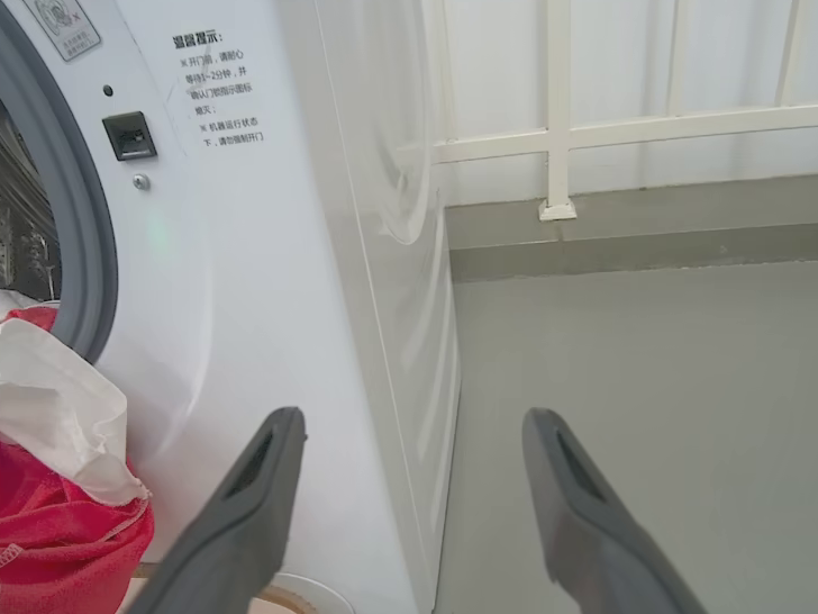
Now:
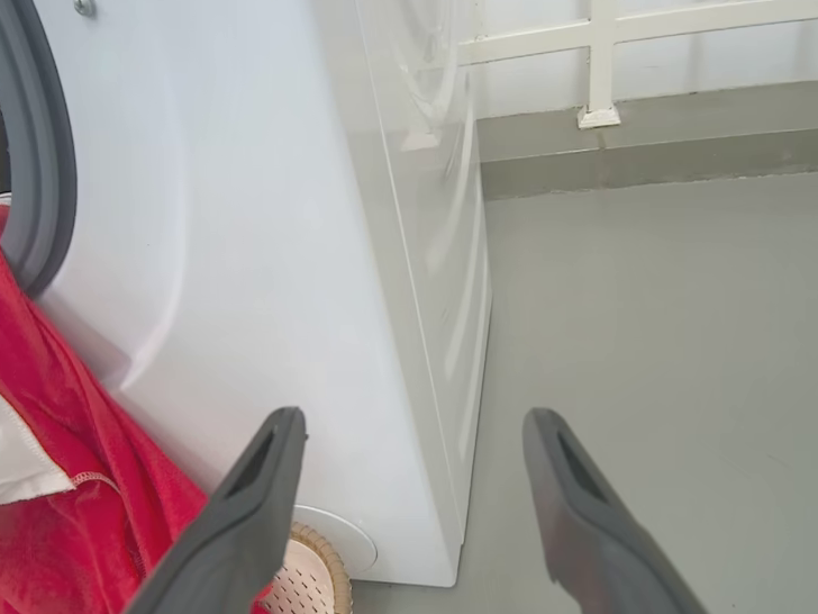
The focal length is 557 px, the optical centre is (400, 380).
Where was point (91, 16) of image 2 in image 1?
[146, 189]
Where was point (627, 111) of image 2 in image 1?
[583, 206]
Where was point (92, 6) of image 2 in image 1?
[147, 182]
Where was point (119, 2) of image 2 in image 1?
[169, 180]
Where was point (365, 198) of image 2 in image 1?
[354, 323]
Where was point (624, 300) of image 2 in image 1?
[581, 379]
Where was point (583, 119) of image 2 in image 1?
[543, 213]
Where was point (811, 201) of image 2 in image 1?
[746, 290]
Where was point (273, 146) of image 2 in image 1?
[283, 286]
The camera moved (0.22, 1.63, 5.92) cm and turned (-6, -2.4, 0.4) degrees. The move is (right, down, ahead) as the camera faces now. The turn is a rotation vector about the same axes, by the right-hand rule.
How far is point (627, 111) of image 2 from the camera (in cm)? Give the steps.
In image 1: (583, 206)
Lens distortion: small
Corrected for the turn = (583, 206) rotated by (6, 2.4, -0.4) degrees = (616, 135)
Parallax in y = 135 − 111 = 24 px
Pixels from centre = 135 − 380 = -245 px
Depth = (focal length × move down − pixels from centre × move ahead) / parallax = (557 × 1.63 − (-245) × 5.92) / 24 = (907.91 − (-1450.4)) / 24 = 2358.31 / 24 = 98.3 cm
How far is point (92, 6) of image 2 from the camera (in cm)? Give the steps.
In image 1: (147, 182)
Lens distortion: too large to triangulate
Estimated depth ≈ 20.3 cm
